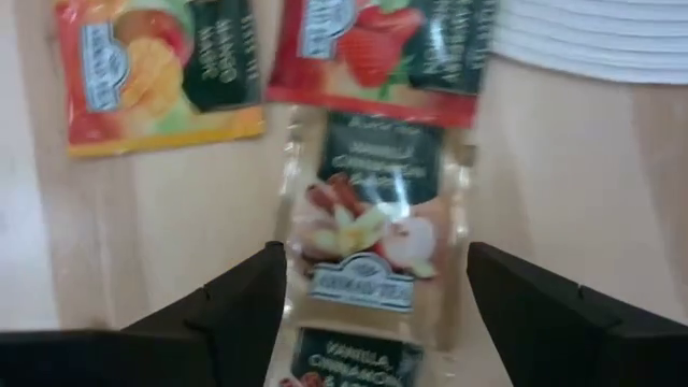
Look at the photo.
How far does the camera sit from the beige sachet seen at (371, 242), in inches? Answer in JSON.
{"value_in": 4.4}
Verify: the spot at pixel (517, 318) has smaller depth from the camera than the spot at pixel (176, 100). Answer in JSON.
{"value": true}
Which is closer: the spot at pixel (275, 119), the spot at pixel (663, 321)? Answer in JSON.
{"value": "spot at pixel (663, 321)"}
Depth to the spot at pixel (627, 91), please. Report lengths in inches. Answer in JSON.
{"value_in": 4.4}
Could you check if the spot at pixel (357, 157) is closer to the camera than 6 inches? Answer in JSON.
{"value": true}
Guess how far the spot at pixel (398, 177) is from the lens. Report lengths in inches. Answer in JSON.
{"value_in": 4.5}
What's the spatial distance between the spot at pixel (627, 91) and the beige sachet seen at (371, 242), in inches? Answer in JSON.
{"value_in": 3.8}
